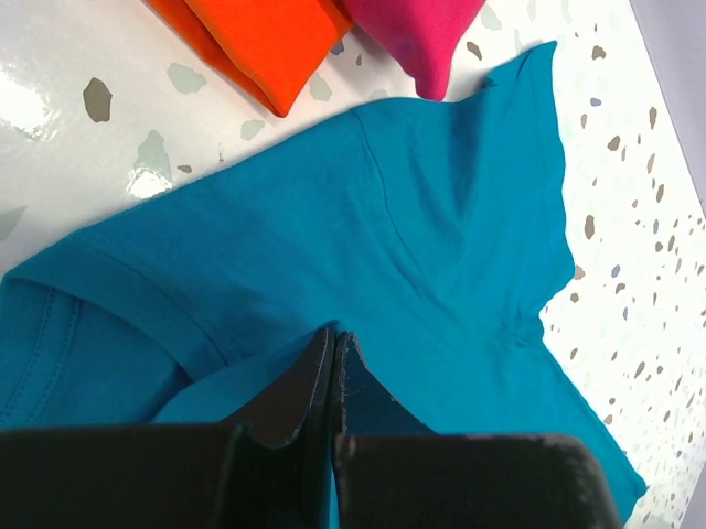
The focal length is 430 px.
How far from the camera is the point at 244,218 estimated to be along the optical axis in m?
0.177

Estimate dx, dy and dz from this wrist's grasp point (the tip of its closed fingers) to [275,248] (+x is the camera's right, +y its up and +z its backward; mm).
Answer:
(-29, 33, -39)

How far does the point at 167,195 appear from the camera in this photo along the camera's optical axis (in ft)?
0.524

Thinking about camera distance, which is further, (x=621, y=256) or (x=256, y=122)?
(x=621, y=256)

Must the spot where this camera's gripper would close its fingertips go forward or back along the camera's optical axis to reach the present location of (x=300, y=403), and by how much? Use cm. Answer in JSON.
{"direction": "back", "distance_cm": 6.4}

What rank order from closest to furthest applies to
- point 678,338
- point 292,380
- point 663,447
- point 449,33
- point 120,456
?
point 120,456 < point 292,380 < point 449,33 < point 678,338 < point 663,447

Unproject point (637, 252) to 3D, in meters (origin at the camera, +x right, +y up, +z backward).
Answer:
(0.264, 0.014, -0.406)

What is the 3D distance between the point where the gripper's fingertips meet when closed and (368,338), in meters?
0.082

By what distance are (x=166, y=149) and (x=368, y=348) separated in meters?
0.136

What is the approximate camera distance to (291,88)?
16.5 centimetres

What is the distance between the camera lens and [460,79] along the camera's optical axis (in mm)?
237

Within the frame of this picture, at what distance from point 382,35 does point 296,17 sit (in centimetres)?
3.3

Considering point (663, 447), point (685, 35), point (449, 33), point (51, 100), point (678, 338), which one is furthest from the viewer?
point (663, 447)

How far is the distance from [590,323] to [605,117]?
6.78 inches

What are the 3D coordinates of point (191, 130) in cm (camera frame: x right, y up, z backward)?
(-6.4, 5.2, -16.3)

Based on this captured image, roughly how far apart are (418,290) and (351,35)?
0.437ft

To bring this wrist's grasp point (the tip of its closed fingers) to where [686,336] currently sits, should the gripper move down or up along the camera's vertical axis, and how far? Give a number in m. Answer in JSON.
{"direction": "down", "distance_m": 0.061}

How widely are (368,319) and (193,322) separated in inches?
3.55

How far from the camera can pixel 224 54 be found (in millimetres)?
160

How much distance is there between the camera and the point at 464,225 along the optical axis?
250 millimetres

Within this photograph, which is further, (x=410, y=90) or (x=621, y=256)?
(x=621, y=256)

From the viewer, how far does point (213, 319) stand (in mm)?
175

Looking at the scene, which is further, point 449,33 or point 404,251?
point 404,251

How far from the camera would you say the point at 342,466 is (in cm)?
3.2

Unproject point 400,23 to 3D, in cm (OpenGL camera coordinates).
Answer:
(1.5, 8.8, -15.3)

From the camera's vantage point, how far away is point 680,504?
25.30 inches

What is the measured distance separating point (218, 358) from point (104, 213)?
71 mm
